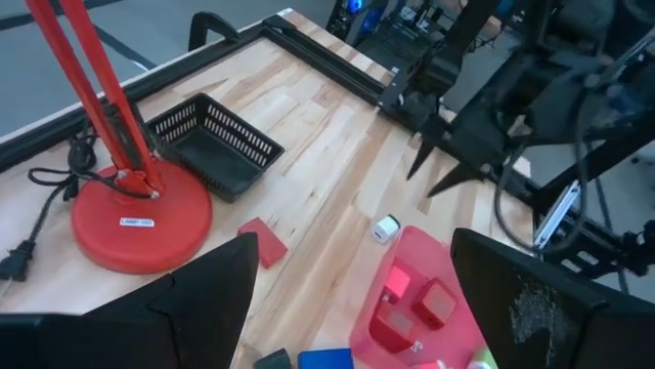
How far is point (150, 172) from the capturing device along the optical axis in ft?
1.11

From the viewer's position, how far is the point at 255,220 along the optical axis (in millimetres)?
440

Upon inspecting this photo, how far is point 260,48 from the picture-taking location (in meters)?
0.72

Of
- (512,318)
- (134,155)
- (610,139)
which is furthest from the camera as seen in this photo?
(610,139)

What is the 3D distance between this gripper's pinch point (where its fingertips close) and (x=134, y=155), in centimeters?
28.9

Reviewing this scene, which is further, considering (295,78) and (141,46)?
(141,46)

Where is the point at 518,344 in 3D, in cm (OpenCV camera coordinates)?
(4.4, 3.6, 7.6)

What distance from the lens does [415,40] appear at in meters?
2.93

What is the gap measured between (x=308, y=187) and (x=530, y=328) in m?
0.47

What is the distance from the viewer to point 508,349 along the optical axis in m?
0.08

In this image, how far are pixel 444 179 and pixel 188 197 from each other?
0.34m

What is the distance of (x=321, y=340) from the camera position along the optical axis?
396mm

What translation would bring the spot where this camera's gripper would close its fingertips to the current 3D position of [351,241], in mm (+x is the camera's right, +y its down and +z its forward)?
(23, 62, 393)

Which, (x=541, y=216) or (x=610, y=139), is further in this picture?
(x=541, y=216)

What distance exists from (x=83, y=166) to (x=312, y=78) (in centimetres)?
47.8

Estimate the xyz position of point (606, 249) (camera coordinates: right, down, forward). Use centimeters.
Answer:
(62.0, 13.8, 73.4)

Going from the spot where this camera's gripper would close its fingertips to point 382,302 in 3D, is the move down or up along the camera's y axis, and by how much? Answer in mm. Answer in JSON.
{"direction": "down", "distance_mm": 123}

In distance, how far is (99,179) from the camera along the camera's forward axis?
0.35 metres

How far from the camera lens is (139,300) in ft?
0.20

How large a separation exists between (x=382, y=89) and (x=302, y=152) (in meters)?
0.31

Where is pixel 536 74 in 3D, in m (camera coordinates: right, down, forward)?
(0.206, -0.113, 0.326)

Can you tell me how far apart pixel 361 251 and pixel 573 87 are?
1.060 ft

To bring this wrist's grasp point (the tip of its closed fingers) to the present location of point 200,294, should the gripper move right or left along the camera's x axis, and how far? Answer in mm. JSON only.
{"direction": "left", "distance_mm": 36}

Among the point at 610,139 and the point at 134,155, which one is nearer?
the point at 134,155

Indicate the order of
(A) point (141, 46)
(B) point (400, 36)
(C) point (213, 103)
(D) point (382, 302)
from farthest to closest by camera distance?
(B) point (400, 36)
(A) point (141, 46)
(C) point (213, 103)
(D) point (382, 302)

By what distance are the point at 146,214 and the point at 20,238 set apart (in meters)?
0.12

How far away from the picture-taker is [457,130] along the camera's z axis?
38.1 cm
